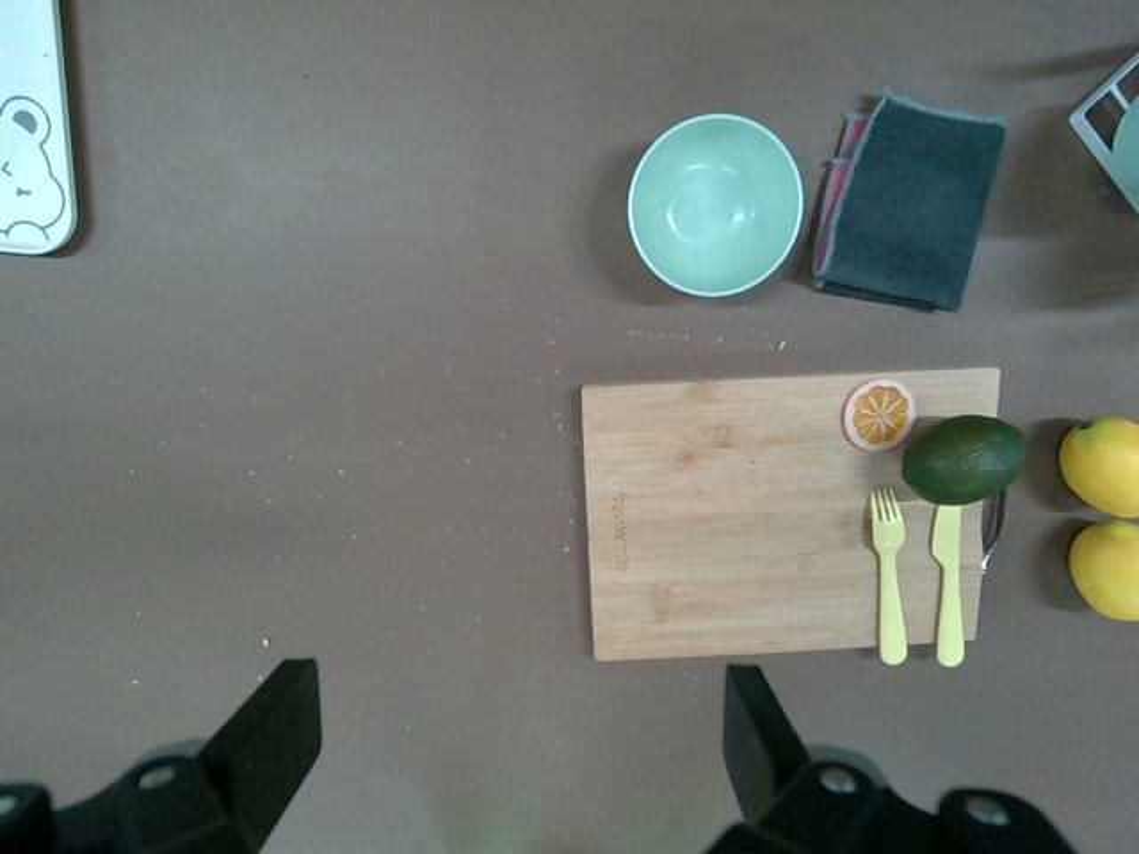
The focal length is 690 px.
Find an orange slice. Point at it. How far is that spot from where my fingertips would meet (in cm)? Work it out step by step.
Where the fingertips would meet: at (528, 680), depth ~ 16.4 cm
Orange slice: at (880, 410), depth ~ 53.1 cm
Forward = object depth - fingertip depth = 53.1 - 16.4 = 36.7 cm
Right of the fingertips ~ 24.8 cm
Down from the fingertips ~ -7.5 cm
Distance = sqrt(forward**2 + right**2 + down**2) = sqrt(36.7**2 + 24.8**2 + (-7.5)**2) = 44.9 cm
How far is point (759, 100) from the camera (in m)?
0.500
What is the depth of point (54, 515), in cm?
57.0
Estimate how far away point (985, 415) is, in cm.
53.5
